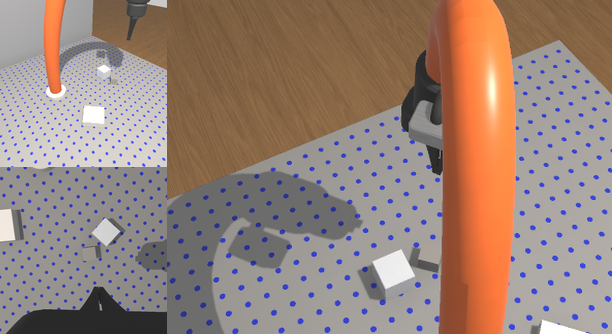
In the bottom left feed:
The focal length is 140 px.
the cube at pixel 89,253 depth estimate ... 14 inches
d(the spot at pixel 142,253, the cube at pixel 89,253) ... 6 inches
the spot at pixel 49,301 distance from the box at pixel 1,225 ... 9 inches
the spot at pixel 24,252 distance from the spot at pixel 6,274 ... 3 inches
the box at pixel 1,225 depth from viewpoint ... 14 inches
